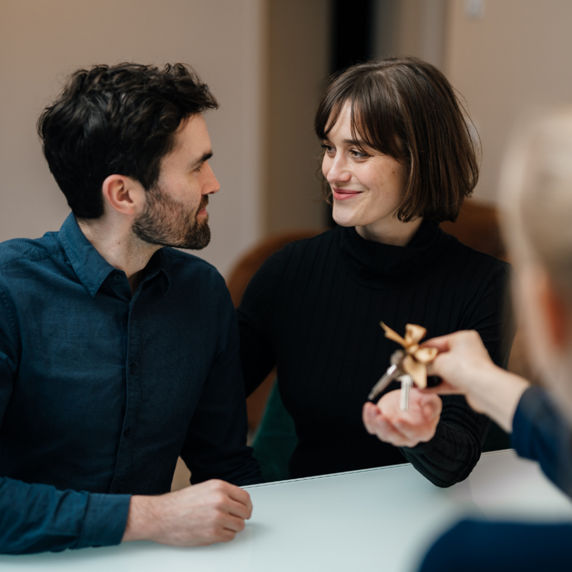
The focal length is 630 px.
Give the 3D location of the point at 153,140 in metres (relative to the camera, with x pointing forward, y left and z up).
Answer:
(1.08, 0.23, 0.25)

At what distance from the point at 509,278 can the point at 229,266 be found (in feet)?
7.80

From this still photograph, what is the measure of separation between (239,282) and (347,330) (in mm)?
1151

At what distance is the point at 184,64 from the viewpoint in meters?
1.25

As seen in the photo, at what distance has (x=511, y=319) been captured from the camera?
4.11 ft

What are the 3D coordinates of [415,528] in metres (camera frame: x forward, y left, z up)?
(0.97, -0.20, -0.38)

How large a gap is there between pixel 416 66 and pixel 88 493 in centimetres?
101

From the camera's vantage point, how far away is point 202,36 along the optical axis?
325 cm

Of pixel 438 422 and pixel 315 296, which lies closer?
pixel 438 422

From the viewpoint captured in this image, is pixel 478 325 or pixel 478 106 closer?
pixel 478 325

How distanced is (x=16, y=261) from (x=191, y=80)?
45 centimetres

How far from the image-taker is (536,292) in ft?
1.88

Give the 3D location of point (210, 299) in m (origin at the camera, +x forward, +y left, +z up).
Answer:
(1.27, 0.15, -0.03)

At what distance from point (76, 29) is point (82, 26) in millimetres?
34

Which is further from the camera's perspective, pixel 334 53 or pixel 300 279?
pixel 334 53

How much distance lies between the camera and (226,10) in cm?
328

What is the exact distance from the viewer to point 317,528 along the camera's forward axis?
3.15ft

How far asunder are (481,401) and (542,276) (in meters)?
0.25

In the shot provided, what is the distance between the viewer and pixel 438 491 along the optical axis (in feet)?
3.58

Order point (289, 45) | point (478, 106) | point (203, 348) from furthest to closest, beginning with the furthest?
1. point (289, 45)
2. point (478, 106)
3. point (203, 348)

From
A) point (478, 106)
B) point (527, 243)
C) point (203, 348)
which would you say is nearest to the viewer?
point (527, 243)

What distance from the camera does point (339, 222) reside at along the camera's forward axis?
50.6 inches

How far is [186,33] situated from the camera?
3.21 meters
